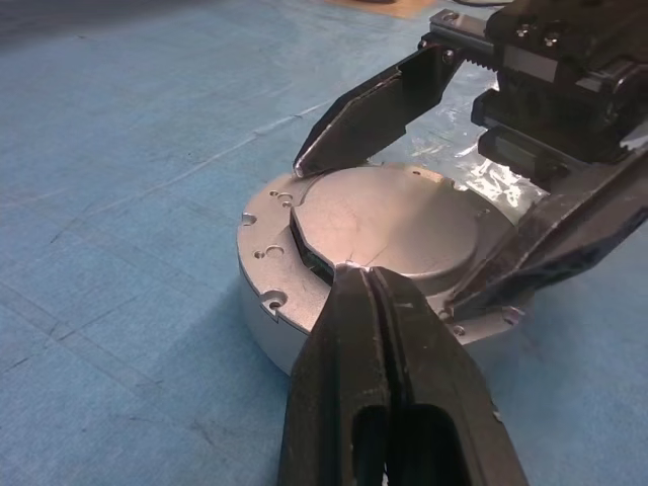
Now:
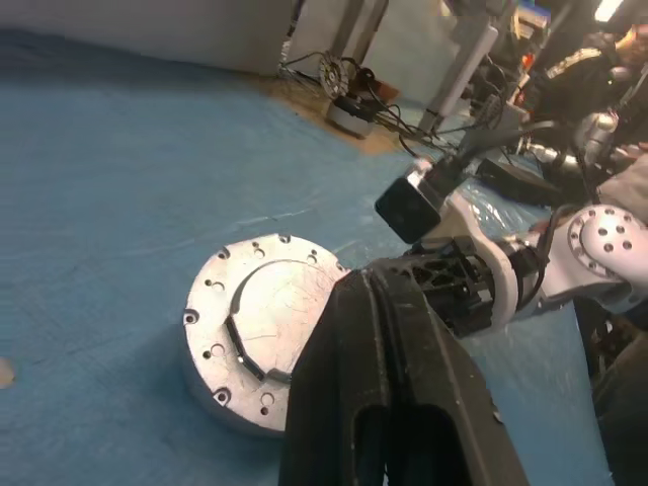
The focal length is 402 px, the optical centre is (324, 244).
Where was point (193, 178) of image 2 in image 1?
[194, 99]
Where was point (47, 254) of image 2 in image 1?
[26, 228]
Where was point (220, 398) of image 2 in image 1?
moved
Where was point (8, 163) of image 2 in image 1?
out of view
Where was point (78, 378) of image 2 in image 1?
[71, 370]
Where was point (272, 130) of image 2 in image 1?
[282, 23]
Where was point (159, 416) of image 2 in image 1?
[181, 397]
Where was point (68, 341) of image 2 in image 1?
[55, 326]
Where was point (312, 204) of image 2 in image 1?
[344, 90]
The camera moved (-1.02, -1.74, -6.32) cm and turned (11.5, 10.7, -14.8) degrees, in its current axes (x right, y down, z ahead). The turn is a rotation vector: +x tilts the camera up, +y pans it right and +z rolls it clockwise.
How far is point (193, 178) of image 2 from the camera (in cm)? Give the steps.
In image 1: (194, 99)
Lens distortion: small
With the camera's turn undone = (194, 99) rotated by (-11.5, -10.7, 14.8) degrees = (149, 140)
Parallax in x = 149 - 193 = -44 px
Pixels from centre = 149 - 324 = -175 px
Depth = (focal length * move right - pixels from centre * move ahead) / parallax = (402 * (-1.02) - (-175) * (-6.32)) / (-44) = (-410.04 - 1106) / (-44) = -1516.04 / (-44) = 34.5 cm
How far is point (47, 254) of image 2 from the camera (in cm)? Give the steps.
In image 1: (26, 228)
Lens distortion: too large to triangulate
Estimated depth: about 20.9 cm
